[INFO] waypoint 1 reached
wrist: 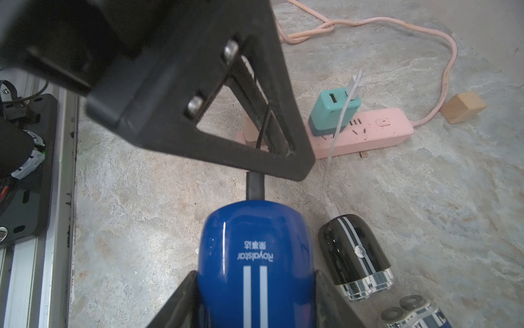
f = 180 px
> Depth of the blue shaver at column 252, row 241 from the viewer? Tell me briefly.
It's 3.0 in away.
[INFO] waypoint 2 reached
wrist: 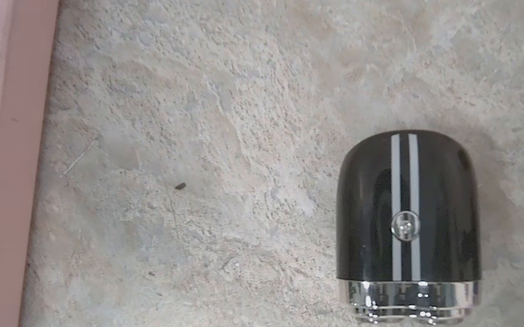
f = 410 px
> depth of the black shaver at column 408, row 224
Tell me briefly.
About 5.6 in from the camera.
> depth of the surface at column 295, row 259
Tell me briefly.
Roughly 7.4 in.
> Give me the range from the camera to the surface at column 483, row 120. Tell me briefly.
I'd estimate 6.8 in.
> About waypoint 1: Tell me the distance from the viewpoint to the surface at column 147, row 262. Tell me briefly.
Roughly 7.7 in.
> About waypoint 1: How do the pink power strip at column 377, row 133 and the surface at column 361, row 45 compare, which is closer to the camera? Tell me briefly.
The pink power strip at column 377, row 133 is the nearer one.
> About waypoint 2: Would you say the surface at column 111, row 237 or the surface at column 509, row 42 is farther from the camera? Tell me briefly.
The surface at column 111, row 237, I'd say.
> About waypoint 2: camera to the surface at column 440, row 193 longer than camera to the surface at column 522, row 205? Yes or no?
No.
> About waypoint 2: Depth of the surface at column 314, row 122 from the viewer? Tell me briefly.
Looks like 7.5 in.
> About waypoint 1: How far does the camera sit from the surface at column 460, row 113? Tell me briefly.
Close to 10.5 in.
